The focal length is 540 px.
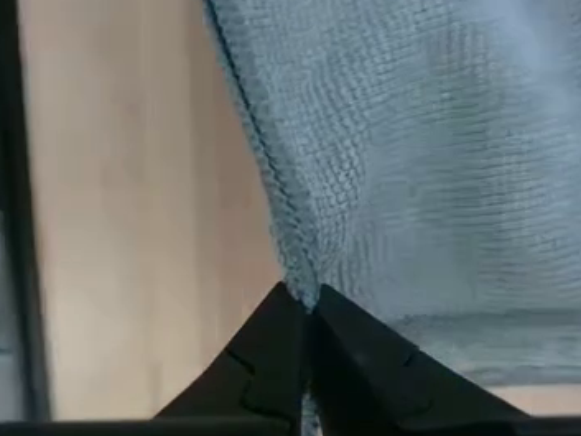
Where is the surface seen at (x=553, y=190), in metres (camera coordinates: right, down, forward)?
(0.058, -0.006, 0.120)

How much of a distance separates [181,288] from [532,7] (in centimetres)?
12.4

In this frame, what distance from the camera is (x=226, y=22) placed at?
141 millimetres

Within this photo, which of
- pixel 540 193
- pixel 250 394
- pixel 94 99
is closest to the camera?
pixel 250 394

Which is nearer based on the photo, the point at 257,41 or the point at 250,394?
the point at 250,394

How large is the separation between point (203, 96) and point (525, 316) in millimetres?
105

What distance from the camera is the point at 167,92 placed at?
0.540 ft

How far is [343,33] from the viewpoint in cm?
13.3

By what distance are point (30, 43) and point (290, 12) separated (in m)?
0.104

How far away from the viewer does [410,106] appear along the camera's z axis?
12.9 centimetres

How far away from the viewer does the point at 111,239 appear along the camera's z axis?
182mm

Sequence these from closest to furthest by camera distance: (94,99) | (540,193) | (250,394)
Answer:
(250,394), (540,193), (94,99)

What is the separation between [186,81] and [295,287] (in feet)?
0.284

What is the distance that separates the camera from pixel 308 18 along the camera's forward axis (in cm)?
13.6

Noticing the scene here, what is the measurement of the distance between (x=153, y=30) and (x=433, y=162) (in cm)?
9.5

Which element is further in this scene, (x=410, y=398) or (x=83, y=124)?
(x=83, y=124)

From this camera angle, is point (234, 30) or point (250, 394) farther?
point (234, 30)

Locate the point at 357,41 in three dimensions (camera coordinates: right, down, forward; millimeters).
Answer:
(16, -43, 132)

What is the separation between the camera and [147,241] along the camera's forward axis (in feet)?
0.575

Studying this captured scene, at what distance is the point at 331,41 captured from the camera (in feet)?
0.442

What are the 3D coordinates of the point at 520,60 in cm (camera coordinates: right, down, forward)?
(5.1, -3.5, 12.0)

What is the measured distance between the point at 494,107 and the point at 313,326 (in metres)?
0.068

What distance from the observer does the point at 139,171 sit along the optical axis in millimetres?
173
